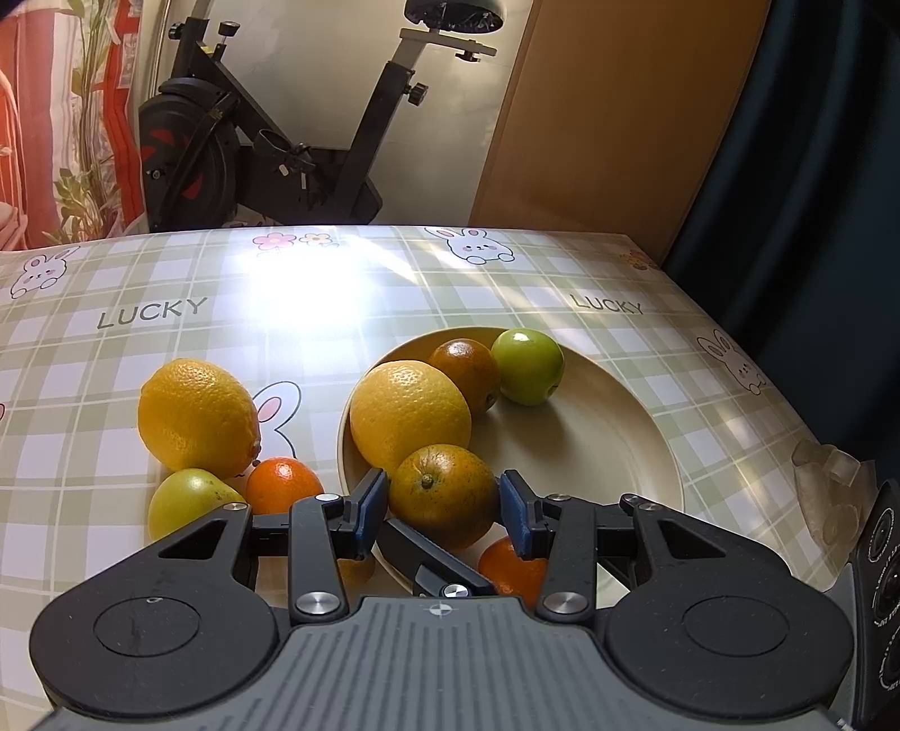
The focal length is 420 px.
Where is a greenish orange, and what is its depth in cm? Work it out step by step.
Pixel: (444, 495)
Opposite edges: (401, 462), (493, 523)
Apparent span = √((493 - 401)² + (523 - 462)²) = 110 px
Physical span ≈ 3.8 cm
Depth = focal length · physical span / apparent span = 420 · 3.8 / 110 = 14.5 cm
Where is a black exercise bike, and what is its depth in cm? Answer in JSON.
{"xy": [270, 147], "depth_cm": 65.0}
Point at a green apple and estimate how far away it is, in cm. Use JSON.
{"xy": [527, 366], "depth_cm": 22.9}
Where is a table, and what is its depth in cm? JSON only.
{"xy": [168, 337], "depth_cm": 23.7}
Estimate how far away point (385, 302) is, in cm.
30.7
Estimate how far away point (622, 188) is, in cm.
50.3
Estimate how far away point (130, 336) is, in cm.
22.8
